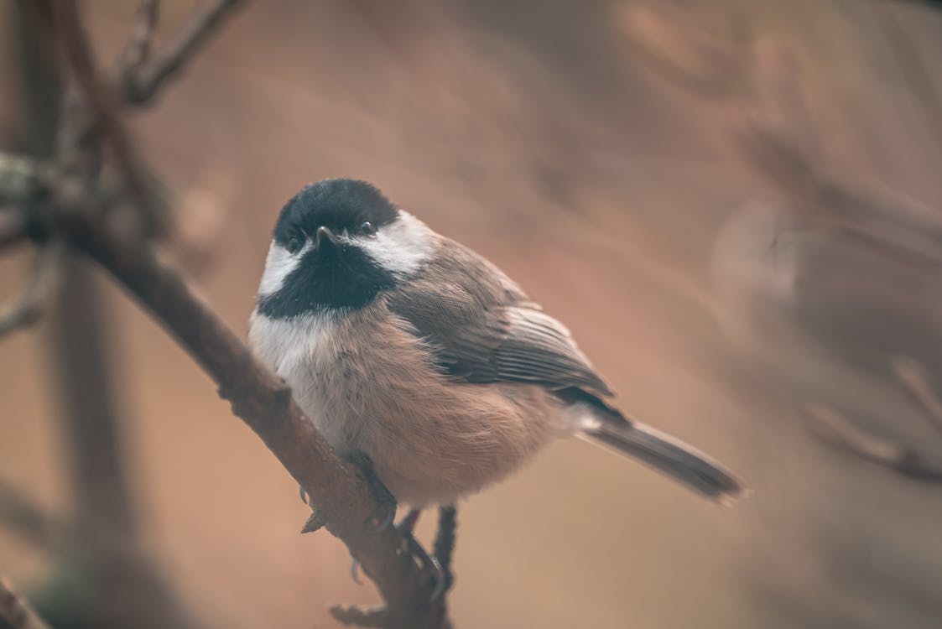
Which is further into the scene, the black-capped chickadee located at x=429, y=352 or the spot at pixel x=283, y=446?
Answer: black-capped chickadee located at x=429, y=352
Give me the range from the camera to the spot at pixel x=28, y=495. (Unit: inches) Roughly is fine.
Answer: 13
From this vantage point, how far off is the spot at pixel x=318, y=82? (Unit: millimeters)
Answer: 334
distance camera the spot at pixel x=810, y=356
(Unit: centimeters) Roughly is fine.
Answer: 33
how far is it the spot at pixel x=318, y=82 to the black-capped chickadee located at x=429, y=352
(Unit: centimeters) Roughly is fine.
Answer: 10
